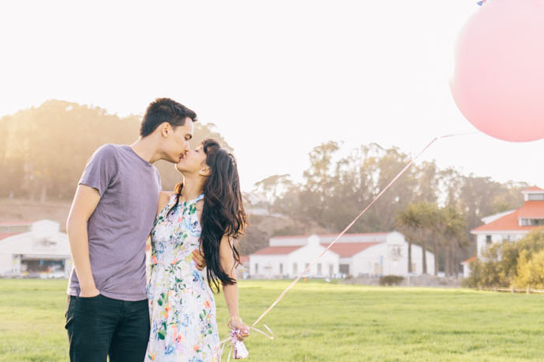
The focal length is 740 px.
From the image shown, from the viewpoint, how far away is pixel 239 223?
3.87m

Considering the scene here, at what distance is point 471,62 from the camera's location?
4.93 m

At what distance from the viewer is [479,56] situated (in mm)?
4892

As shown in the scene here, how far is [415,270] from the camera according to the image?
6932 cm

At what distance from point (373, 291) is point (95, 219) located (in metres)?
28.8

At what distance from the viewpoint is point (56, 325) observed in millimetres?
14886

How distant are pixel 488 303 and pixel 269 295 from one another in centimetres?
860

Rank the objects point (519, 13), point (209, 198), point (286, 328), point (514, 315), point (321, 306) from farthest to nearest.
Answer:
1. point (321, 306)
2. point (514, 315)
3. point (286, 328)
4. point (519, 13)
5. point (209, 198)

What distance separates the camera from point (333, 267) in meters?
67.1

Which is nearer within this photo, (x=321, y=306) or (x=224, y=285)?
(x=224, y=285)

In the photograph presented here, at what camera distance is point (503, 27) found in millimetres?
4820

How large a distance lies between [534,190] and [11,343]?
53.1 metres

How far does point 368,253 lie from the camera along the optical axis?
218 ft

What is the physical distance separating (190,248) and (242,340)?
0.61m

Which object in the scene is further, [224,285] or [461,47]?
[461,47]

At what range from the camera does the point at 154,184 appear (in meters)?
3.85

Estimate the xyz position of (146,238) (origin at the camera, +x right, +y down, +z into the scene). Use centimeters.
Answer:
(-64, 29, 383)

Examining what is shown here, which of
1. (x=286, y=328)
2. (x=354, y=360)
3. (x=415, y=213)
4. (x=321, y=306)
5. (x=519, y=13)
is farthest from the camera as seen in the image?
(x=415, y=213)

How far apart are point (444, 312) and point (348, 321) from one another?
3844 millimetres

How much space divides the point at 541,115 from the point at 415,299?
19954mm

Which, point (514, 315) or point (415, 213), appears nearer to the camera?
point (514, 315)

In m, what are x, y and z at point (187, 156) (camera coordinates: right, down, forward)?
(-0.43, -0.13, 3.86)

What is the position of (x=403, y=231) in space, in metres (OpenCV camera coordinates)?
(11.78, 4.55, 65.65)
